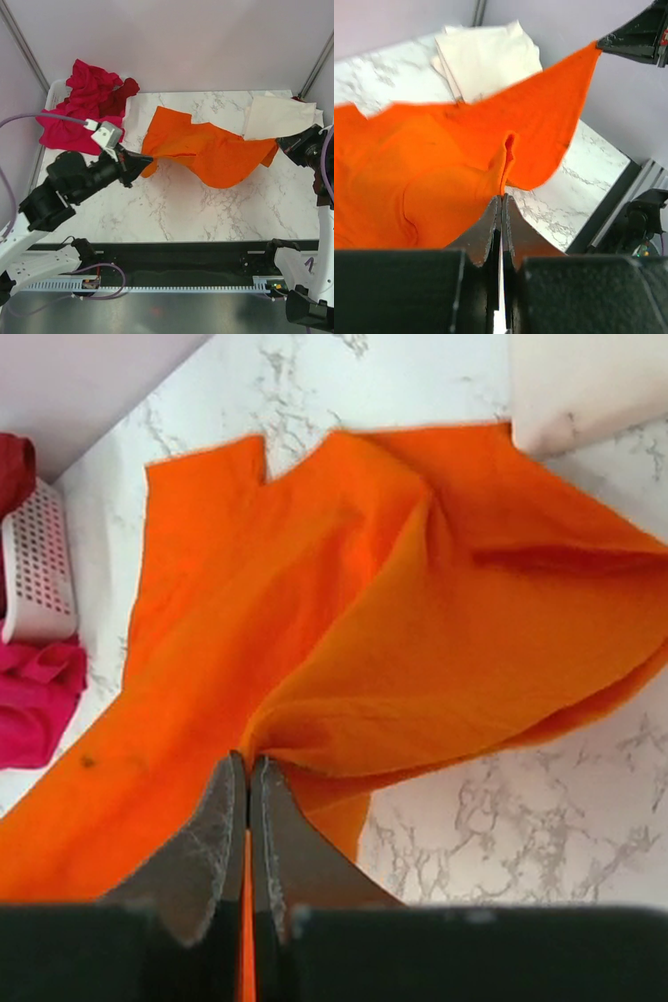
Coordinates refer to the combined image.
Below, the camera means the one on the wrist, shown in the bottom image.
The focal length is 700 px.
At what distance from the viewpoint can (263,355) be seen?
0.63 metres

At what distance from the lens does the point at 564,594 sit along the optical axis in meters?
0.40

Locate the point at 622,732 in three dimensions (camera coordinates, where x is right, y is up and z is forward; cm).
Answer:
(16.3, -3.7, 41.3)

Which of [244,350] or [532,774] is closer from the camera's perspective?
[532,774]

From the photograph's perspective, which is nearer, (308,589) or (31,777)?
(308,589)

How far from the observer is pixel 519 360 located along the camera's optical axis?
0.43 metres

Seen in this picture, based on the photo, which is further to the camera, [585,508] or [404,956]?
[585,508]

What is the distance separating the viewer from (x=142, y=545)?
70.3 cm

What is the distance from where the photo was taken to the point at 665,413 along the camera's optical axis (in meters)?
0.39

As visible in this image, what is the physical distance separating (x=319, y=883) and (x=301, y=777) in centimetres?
8.1

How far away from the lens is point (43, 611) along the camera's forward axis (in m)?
0.69

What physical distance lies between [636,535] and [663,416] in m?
0.08

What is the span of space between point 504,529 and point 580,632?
0.08 m

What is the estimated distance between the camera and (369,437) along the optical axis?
1.775ft

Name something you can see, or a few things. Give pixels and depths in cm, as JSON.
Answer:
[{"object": "white basket", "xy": [37, 567], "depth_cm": 70.2}]

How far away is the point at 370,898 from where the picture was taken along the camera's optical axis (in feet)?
0.25

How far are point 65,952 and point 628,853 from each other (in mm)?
421

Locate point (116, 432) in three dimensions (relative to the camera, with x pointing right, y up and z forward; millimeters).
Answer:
(-245, 265, 761)
